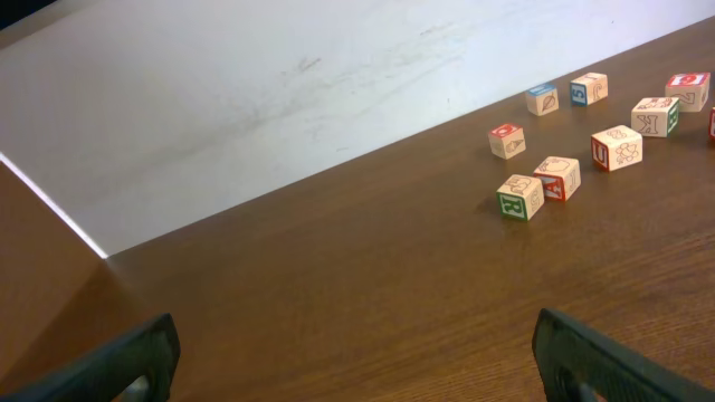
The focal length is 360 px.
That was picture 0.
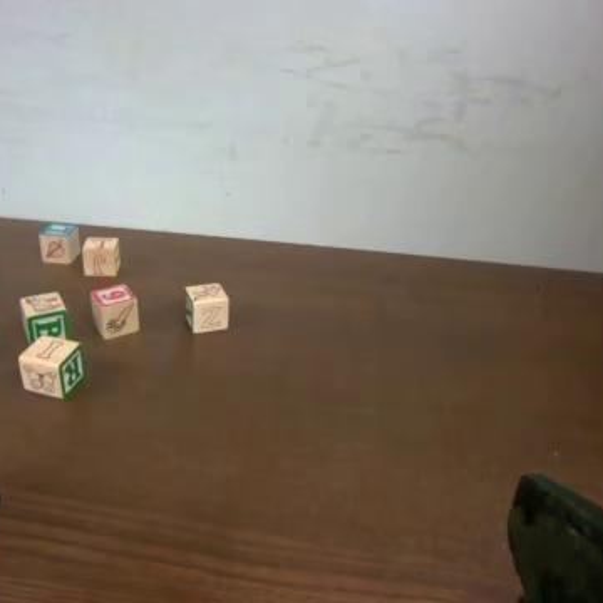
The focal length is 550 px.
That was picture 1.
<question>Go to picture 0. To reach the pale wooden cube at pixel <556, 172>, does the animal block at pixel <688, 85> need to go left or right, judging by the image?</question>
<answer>left</answer>
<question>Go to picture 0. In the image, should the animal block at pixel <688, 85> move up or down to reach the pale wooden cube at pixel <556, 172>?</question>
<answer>down</answer>
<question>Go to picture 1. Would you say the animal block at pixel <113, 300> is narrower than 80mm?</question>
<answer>yes</answer>
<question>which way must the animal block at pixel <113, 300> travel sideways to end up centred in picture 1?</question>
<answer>right</answer>
